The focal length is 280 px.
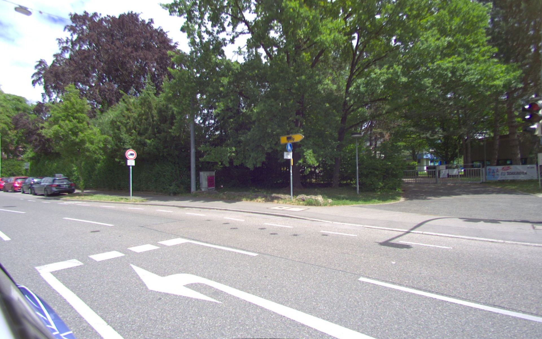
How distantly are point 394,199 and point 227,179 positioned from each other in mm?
12076

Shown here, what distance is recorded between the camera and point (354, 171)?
1905 cm

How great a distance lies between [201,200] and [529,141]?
3328cm

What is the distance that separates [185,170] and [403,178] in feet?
47.2

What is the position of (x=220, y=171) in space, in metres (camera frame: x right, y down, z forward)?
(-3.50, 0.23, 21.01)

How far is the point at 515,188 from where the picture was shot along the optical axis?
53.9 feet

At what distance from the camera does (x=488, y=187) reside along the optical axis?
60.9ft

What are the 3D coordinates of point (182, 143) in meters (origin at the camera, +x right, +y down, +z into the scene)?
(-5.88, -1.68, 19.72)

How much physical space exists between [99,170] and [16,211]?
1380cm

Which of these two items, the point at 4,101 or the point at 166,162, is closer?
the point at 166,162

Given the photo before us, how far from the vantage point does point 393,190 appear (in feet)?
57.8

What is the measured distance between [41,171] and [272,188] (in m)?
30.1

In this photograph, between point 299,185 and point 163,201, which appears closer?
point 163,201

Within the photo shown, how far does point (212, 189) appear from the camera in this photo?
1987 cm

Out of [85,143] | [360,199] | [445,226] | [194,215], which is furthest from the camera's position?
[85,143]

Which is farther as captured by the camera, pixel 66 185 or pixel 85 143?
pixel 66 185

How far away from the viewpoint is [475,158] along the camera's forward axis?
38.1 m

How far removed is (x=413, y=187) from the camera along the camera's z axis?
21340mm

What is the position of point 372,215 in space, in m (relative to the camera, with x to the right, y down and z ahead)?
(3.69, 1.60, 9.88)

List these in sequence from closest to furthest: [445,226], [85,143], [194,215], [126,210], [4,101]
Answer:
[445,226] < [194,215] < [126,210] < [85,143] < [4,101]

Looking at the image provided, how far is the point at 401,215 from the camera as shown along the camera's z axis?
31.9 feet

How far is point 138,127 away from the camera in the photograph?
64.7 feet

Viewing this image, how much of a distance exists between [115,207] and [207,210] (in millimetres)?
5115
